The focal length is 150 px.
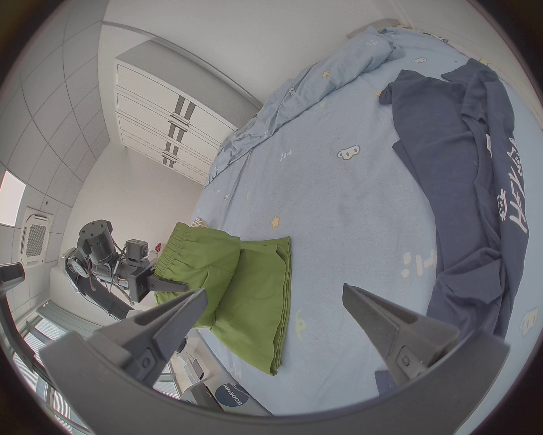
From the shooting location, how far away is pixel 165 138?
4.879 ft

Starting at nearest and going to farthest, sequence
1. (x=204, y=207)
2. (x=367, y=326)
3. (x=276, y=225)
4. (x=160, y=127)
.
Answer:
(x=367, y=326) → (x=276, y=225) → (x=204, y=207) → (x=160, y=127)

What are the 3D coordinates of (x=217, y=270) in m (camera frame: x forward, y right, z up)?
(0.262, -0.103, -0.099)

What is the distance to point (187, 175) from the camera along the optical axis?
2301 mm

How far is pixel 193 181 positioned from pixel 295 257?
108.48 inches

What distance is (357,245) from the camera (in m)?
0.205

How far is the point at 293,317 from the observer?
9.12 inches

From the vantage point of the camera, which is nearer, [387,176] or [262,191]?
[387,176]

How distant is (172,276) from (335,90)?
0.722 m

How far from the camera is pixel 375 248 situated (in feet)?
0.598

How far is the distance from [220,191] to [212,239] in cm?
67.0

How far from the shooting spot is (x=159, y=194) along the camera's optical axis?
2438 mm

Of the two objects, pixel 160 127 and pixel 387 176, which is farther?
pixel 160 127

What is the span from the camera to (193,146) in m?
1.598

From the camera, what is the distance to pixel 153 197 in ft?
7.895

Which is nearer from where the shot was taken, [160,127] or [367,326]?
[367,326]

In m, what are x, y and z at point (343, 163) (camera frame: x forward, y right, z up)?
(0.279, 0.152, 0.115)

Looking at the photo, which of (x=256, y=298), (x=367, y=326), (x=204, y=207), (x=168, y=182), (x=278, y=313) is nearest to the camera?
(x=367, y=326)

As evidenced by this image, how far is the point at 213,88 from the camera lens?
3.646 ft

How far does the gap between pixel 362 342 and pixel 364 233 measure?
15.6 cm

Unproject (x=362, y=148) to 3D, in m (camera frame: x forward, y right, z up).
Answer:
(0.256, 0.187, 0.144)

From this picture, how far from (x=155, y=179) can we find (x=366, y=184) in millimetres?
3177

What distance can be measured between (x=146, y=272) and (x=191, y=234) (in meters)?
0.110
